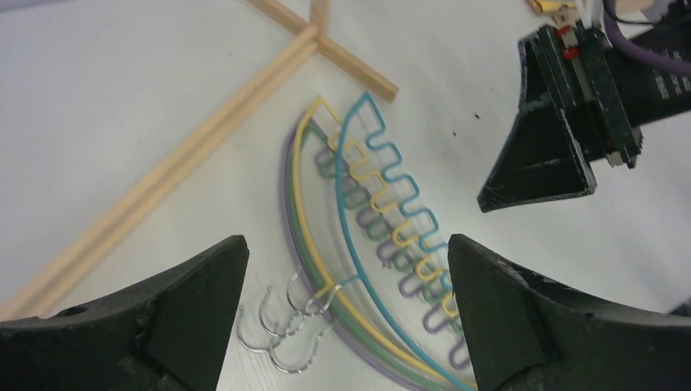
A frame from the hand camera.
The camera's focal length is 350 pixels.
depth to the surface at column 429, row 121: 19.3 inches
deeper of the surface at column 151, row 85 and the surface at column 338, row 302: The surface at column 151, row 85
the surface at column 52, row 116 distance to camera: 16.2 inches
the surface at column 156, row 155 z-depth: 16.4 inches
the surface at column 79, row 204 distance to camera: 15.2 inches
